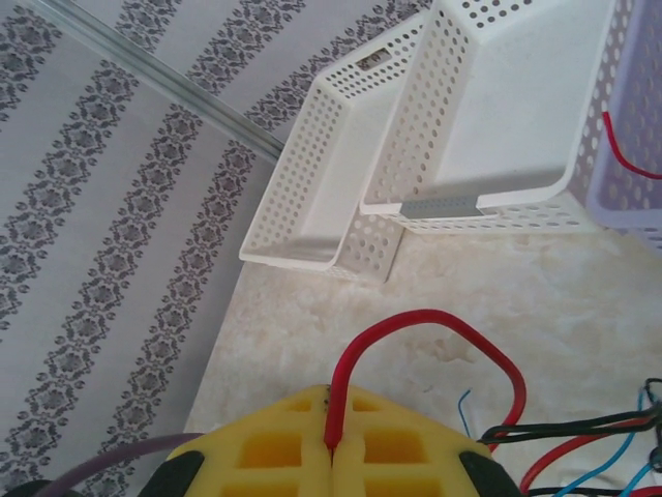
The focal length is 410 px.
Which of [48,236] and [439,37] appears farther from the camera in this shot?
[48,236]

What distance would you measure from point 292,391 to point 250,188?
1.696 feet

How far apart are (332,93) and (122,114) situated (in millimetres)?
395

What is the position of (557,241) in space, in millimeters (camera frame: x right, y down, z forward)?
(182, -9, 326)

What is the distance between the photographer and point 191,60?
745mm

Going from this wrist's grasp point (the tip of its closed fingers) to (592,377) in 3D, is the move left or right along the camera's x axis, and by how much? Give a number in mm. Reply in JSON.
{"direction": "right", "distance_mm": 174}

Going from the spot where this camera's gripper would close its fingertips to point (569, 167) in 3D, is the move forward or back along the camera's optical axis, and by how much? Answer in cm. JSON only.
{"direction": "forward", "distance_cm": 15.7}

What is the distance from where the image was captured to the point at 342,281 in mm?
528

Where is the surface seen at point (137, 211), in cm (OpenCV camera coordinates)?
(-36.1, -7.6, 75.2)

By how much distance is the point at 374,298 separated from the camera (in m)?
0.466

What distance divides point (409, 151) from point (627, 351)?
27.8 centimetres

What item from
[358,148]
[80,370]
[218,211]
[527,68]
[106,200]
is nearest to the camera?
[527,68]

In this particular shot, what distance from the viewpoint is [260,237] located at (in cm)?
62.8

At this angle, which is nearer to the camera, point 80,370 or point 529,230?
point 529,230

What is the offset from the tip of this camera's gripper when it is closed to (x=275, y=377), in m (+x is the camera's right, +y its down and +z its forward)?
(-0.076, 0.134, 0.460)

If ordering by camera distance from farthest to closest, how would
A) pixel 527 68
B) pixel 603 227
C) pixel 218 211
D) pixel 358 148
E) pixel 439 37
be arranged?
pixel 218 211 > pixel 358 148 > pixel 439 37 > pixel 527 68 > pixel 603 227

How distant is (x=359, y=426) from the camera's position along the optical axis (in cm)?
7.1

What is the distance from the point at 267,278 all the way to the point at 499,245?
0.424m

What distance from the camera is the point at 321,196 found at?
663mm

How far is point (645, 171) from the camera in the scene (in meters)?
0.265

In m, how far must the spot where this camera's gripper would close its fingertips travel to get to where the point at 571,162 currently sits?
0.236

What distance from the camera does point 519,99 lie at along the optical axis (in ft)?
1.361

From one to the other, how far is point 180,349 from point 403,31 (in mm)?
657

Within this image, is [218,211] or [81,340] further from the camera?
[218,211]

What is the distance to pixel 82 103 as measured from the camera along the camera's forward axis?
711mm

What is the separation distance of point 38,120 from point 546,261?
0.778 metres

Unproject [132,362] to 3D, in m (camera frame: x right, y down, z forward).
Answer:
(-0.355, 0.197, 0.723)
